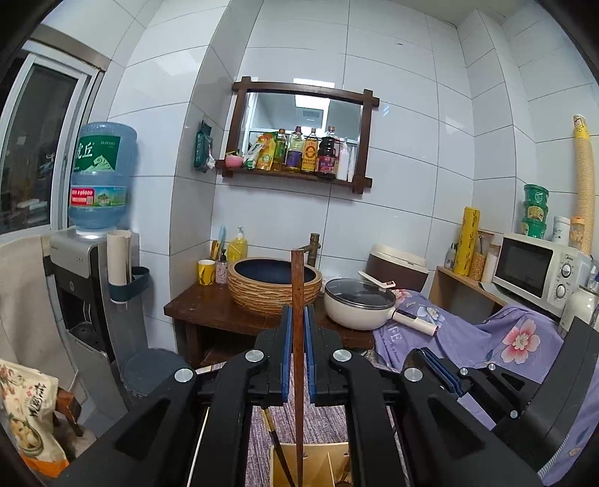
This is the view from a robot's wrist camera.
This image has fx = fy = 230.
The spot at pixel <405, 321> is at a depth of 73.1cm.
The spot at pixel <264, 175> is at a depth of 110.6cm.
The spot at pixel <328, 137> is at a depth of 96.2cm.
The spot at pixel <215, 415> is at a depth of 4.7cm.
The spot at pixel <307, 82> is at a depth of 99.6cm.
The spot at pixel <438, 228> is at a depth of 113.4cm.
